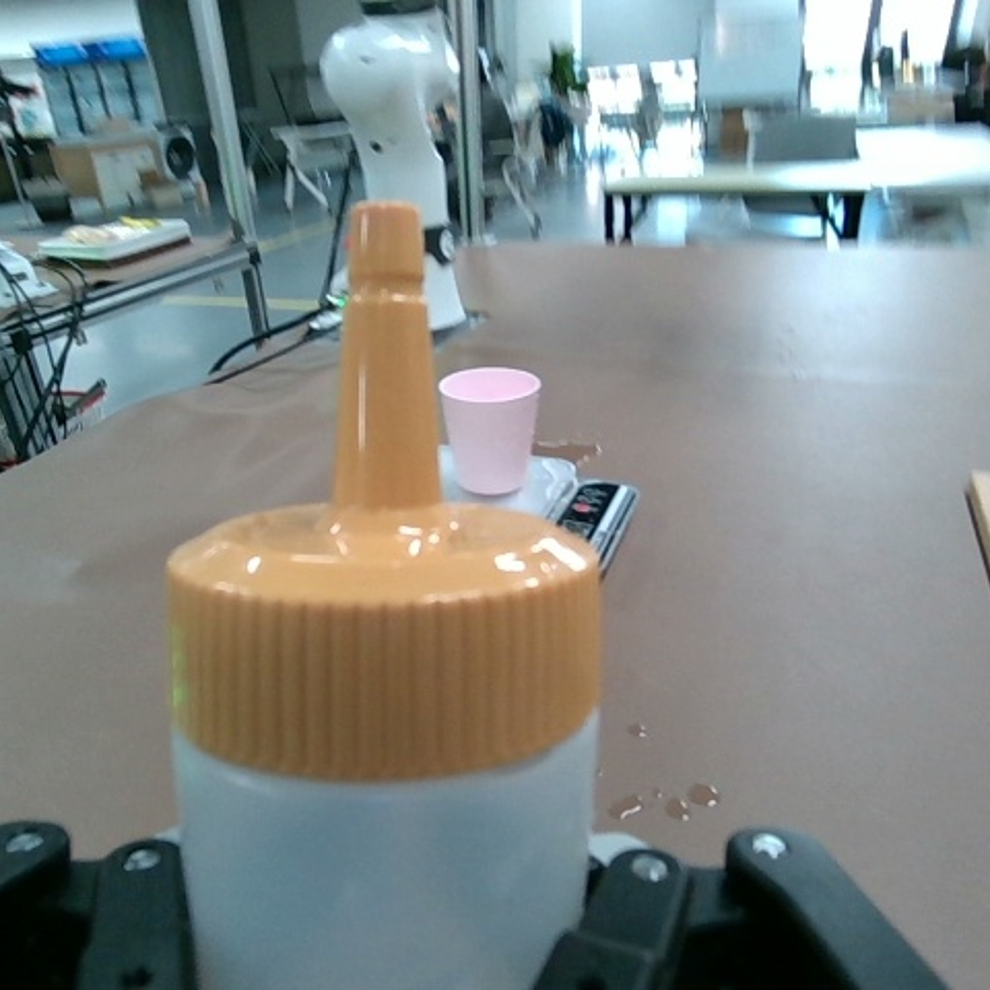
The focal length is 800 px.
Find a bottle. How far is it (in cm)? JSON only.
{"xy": [388, 648], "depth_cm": 7.8}
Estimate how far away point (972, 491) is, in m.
0.648
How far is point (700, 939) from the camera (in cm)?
9.6
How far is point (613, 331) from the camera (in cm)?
114.2
